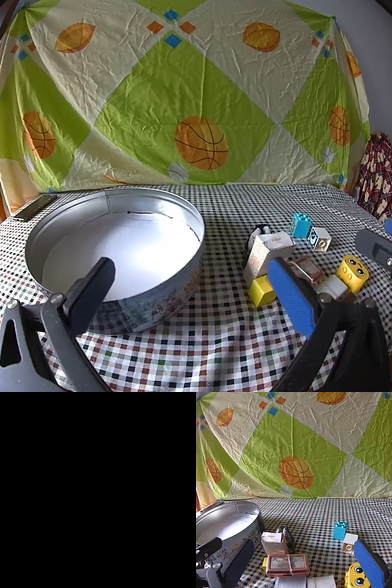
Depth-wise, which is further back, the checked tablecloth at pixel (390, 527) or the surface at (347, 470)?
the surface at (347, 470)
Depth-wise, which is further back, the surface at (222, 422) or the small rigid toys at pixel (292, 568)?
the surface at (222, 422)
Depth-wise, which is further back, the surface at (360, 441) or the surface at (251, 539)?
the surface at (360, 441)
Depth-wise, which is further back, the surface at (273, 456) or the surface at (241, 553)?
the surface at (273, 456)
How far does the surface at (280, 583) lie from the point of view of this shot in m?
0.159m
